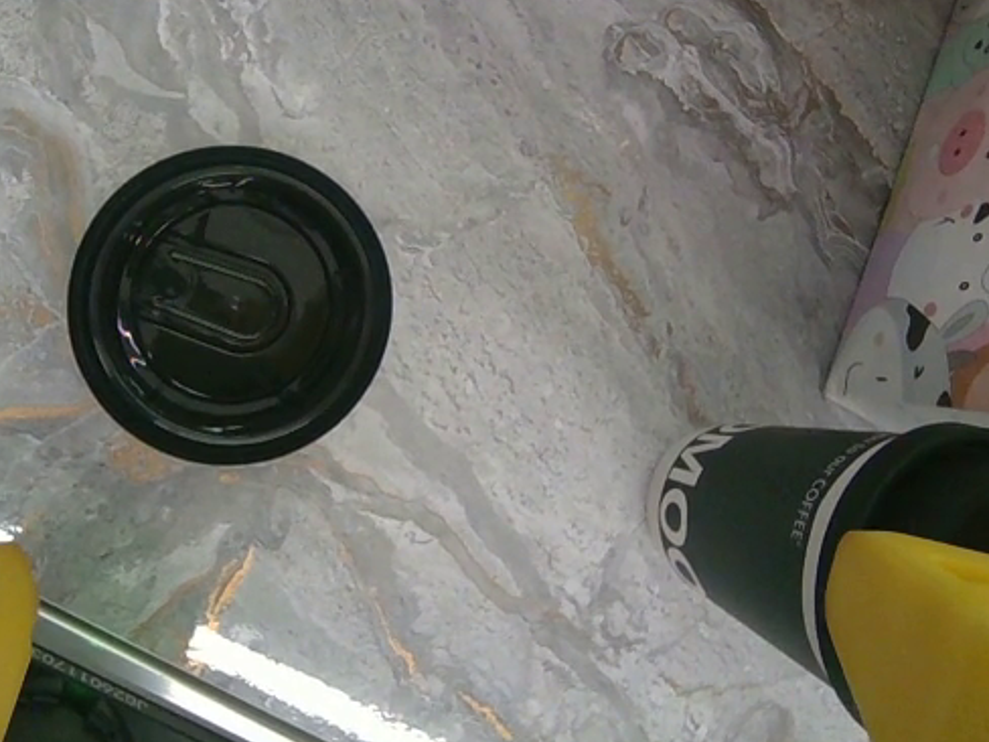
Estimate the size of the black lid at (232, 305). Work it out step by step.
Actual size ≈ 8.9 cm
Opposite edges: (69, 305), (390, 305)
Size in the image = 390 − 69 = 321 px
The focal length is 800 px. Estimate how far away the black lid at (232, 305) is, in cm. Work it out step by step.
Distance from the camera = focal length × actual size / size in the image = 800 × 8.9 / 321 = 22.2 cm
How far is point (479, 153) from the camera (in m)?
0.292
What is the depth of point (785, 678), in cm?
32.1
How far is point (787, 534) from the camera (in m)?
0.219
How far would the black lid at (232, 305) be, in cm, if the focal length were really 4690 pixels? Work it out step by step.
Distance from the camera = focal length × actual size / size in the image = 4690 × 8.9 / 321 = 130.0 cm
